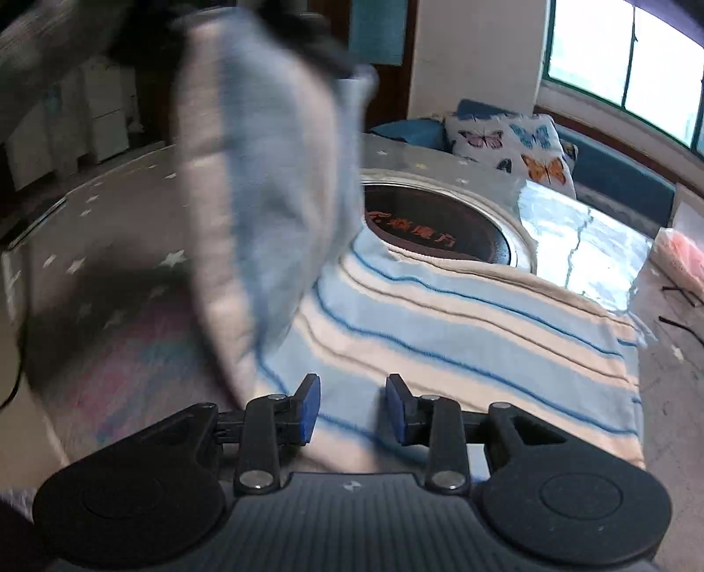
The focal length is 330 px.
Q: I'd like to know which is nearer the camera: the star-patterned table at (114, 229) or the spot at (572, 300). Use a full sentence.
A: For the star-patterned table at (114, 229) versus the spot at (572, 300), closer to the camera is the spot at (572, 300).
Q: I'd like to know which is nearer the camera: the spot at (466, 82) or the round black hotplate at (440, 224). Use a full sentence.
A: Between the spot at (466, 82) and the round black hotplate at (440, 224), the one closer to the camera is the round black hotplate at (440, 224).
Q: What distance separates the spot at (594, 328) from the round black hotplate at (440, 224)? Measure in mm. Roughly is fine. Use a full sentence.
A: A straight line from the spot at (594, 328) to the round black hotplate at (440, 224) would be 197 mm long.
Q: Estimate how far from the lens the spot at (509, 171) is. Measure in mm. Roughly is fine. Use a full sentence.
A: From the viewpoint of this photo, the spot at (509, 171) is 1266 mm away.
